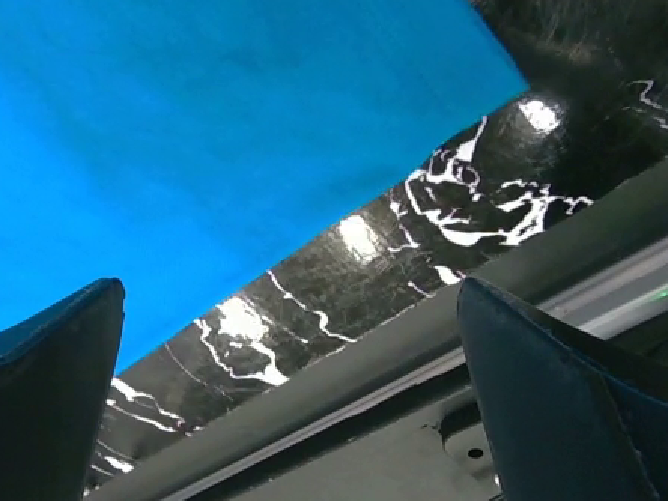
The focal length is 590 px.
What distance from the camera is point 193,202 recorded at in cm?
19.6

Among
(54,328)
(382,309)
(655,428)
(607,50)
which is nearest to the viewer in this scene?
(655,428)

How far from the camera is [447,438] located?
0.245m

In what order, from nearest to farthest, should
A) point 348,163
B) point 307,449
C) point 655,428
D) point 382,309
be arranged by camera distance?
1. point 655,428
2. point 348,163
3. point 382,309
4. point 307,449

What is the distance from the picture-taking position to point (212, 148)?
0.606ft

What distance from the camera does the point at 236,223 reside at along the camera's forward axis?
0.656 feet

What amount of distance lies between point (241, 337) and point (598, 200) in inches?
5.43

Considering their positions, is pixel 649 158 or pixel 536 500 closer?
pixel 536 500

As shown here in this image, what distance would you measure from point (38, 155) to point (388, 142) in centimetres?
11.6

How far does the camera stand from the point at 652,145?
0.576 feet

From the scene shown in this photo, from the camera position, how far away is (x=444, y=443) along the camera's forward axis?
24.7cm

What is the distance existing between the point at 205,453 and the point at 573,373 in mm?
223

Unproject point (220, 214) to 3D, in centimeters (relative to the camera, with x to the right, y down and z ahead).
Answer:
(-3.9, -1.2, 19.8)

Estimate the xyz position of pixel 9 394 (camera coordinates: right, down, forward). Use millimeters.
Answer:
(-50, 22, 89)

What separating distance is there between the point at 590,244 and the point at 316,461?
14.9 cm

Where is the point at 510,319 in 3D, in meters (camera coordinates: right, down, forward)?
(0.035, 0.014, 0.120)

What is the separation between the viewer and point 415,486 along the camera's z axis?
27.1cm

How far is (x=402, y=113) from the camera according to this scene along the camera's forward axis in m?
0.175

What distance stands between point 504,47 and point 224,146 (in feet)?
0.287

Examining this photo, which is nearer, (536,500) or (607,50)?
(536,500)

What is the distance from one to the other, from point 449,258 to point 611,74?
0.075m

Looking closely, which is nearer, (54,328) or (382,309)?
(54,328)

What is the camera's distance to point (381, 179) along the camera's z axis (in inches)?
7.36
